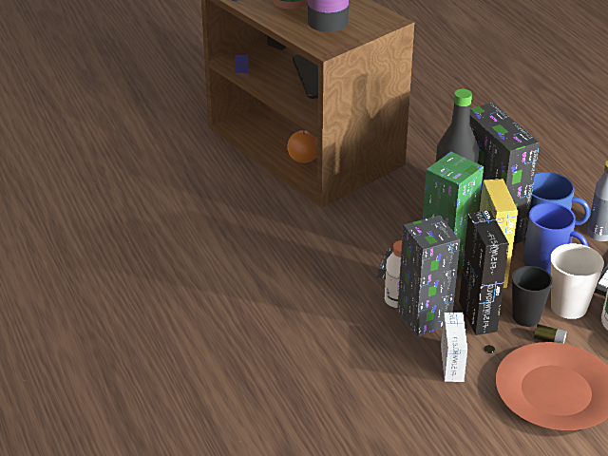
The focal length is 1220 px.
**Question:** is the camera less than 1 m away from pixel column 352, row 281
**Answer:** No

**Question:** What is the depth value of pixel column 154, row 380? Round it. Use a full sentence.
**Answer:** The image puts pixel column 154, row 380 at a depth of 2.0 m.

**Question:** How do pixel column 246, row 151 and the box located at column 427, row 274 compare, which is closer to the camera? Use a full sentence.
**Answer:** The nearer to the camera, of pixel column 246, row 151 and the box located at column 427, row 274, is the box located at column 427, row 274.

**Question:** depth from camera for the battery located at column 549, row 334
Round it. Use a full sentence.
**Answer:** From the lens, the battery located at column 549, row 334 is about 2.1 m away.

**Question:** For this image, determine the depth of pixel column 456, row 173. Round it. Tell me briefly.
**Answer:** Pixel column 456, row 173 is at a depth of 2.1 m.

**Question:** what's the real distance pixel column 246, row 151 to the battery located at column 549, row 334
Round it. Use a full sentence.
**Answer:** Between pixel column 246, row 151 and the battery located at column 549, row 334, the distance is 0.8 m.

